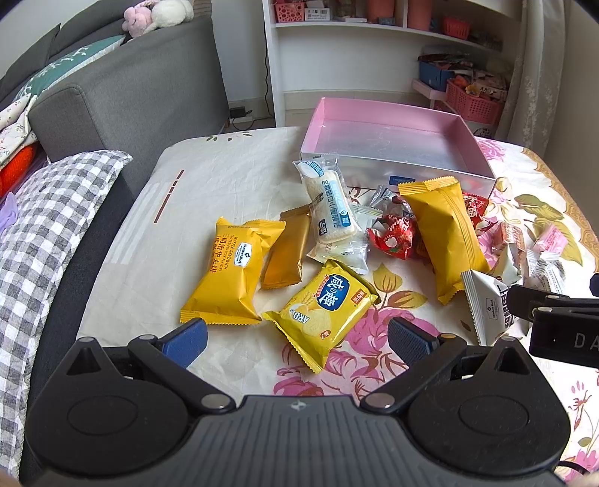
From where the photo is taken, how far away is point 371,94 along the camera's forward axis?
112.7cm

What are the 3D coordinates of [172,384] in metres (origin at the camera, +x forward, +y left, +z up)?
(0.064, 0.034, -0.035)

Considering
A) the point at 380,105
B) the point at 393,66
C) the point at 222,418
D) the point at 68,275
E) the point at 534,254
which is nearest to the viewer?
the point at 222,418

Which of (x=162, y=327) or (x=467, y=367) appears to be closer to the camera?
(x=467, y=367)

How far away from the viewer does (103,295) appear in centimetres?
26.5

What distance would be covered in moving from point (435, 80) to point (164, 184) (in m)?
1.122

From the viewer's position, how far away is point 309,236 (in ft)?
0.932

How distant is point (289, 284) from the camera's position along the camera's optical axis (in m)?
0.248

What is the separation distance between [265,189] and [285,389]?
241 millimetres

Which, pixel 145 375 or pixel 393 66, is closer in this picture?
pixel 145 375

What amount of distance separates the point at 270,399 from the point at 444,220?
0.226m

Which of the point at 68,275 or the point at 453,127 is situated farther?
the point at 453,127

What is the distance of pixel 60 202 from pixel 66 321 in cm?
16.4

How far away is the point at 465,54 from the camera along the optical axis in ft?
2.559

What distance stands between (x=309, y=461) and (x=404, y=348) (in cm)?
8.4

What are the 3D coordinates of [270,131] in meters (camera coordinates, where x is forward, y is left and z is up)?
(0.440, 0.044, 0.209)

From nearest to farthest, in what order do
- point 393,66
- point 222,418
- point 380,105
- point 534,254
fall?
point 222,418
point 534,254
point 380,105
point 393,66

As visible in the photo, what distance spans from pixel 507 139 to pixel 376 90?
2.165 ft

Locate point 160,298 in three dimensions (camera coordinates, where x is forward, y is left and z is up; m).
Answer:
(0.261, 0.140, -0.044)

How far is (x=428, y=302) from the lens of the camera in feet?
0.778

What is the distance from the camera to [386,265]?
0.875 ft

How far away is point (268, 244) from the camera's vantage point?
0.870ft

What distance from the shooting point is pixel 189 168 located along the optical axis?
39.1cm
